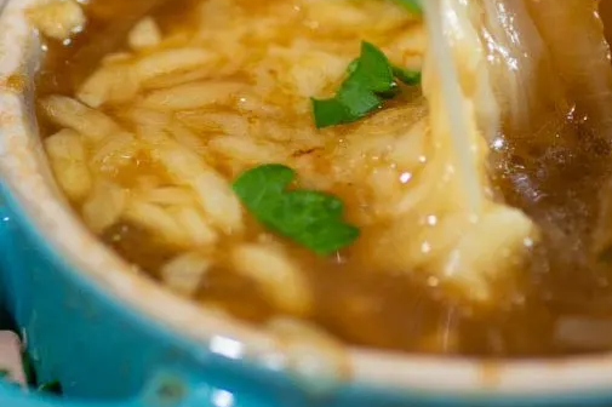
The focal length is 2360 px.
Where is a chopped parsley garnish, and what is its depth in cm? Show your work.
Pixel: (295, 210)
Edges: (239, 176), (352, 242)
Size in the image = √((352 − 239)² + (242 − 176)²) = 131 px
Actual size ≈ 1.5 cm
Distance from the camera = focal length × actual size / size in the image = 2360 × 1.5 / 131 = 27.0 cm
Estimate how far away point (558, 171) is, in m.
0.278
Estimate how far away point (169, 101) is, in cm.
29.1
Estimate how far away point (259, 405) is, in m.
0.242
